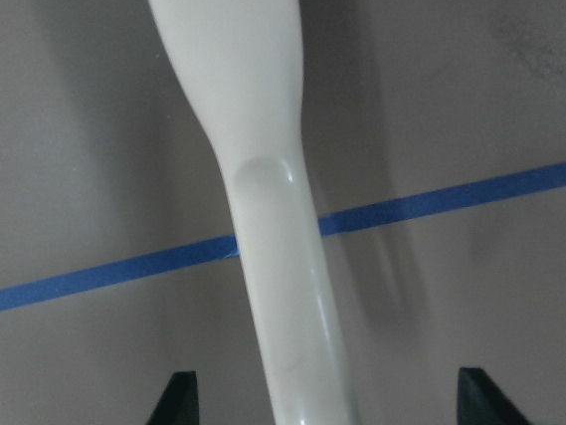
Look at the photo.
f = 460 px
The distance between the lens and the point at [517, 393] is 22 centimeters.
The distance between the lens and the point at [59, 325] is 21 centimeters.
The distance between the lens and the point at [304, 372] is 12 centimeters.
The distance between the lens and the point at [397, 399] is 22 centimeters.
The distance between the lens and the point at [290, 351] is 12 centimeters.
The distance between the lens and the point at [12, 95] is 18 centimeters.
